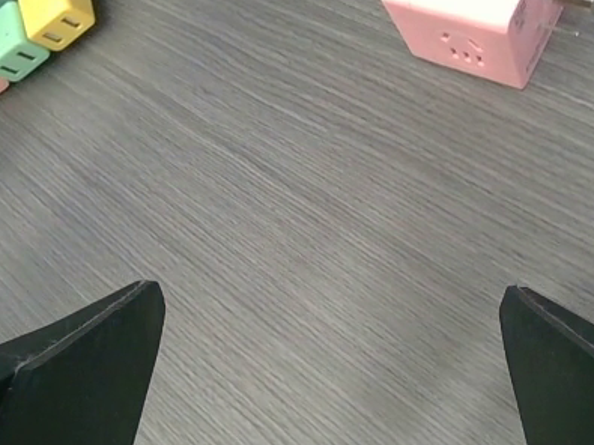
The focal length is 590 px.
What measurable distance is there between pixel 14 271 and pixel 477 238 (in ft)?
0.968

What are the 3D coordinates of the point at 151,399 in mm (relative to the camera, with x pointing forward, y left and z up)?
(322, 78, -95)

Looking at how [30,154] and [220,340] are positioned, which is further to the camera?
[30,154]

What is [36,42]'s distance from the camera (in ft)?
1.264

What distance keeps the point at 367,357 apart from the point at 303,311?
1.59 inches

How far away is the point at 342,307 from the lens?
0.929 ft

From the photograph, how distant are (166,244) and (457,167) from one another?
16.9 centimetres

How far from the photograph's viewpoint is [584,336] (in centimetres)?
10.3

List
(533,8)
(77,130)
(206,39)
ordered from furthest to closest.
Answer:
1. (77,130)
2. (206,39)
3. (533,8)

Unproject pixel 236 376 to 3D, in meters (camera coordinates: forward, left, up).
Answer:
(0.301, 0.030, -0.078)

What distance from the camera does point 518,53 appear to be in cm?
23.8

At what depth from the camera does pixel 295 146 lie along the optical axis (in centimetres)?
31.5

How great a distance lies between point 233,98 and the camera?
0.341m

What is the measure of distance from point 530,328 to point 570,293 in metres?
0.130

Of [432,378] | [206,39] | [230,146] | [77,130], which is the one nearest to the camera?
[432,378]

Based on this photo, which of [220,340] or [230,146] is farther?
[230,146]

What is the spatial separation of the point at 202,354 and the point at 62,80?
0.222 meters

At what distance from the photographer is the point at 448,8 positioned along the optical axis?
226 millimetres

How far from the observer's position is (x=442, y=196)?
0.272 m

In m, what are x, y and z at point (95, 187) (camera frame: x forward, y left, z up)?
(0.376, 0.125, 0.022)

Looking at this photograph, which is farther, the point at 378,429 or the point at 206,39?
the point at 206,39

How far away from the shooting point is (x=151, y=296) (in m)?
0.147
